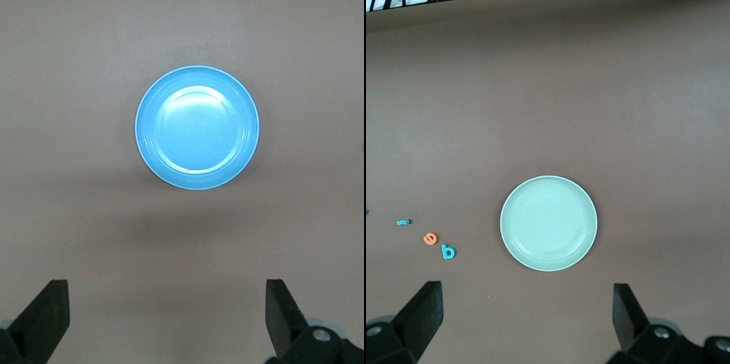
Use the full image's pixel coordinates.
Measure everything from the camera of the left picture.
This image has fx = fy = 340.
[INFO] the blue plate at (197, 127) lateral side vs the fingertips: Right.
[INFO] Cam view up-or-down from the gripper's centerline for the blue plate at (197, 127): Up.
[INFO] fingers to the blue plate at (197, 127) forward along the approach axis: 39 cm.
